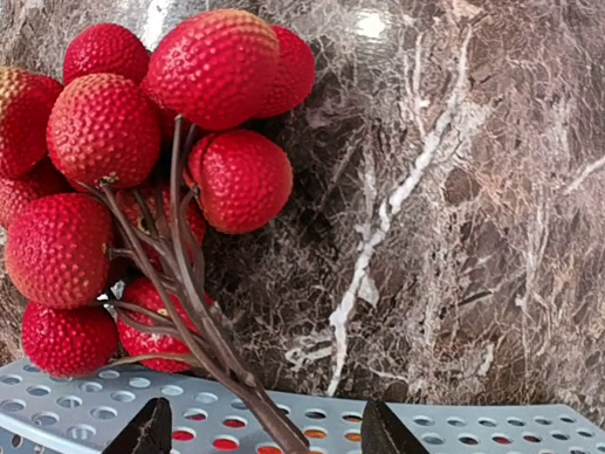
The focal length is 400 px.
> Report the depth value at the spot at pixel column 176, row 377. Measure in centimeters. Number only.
16.0
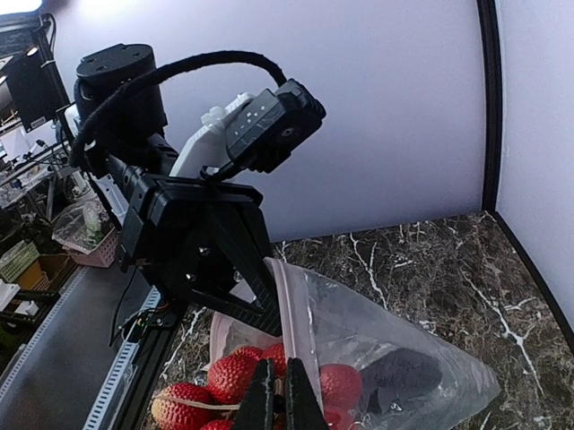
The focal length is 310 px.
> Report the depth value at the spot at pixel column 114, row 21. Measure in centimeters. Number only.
53.0
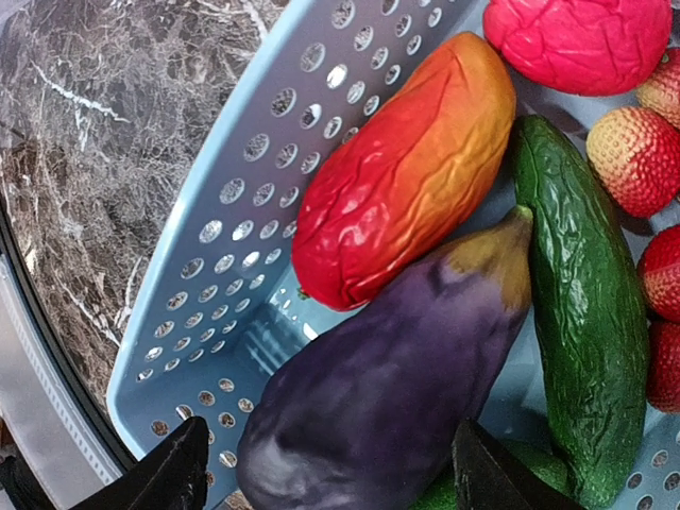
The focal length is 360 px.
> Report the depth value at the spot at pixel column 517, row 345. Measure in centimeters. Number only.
13.8
